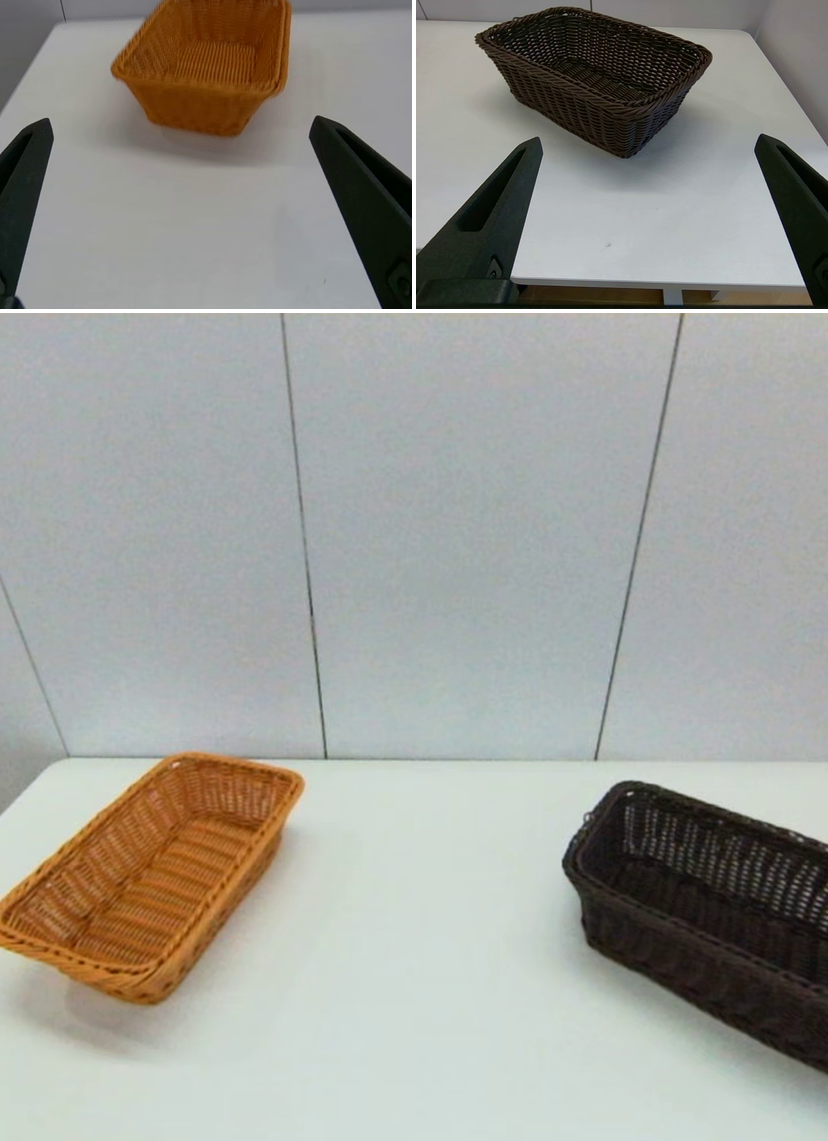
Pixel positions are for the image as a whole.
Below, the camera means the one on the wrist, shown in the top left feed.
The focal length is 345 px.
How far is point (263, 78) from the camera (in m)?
0.417
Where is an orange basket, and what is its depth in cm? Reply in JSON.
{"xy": [207, 60], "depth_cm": 56.5}
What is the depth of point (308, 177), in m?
0.374
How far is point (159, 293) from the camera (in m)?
0.285
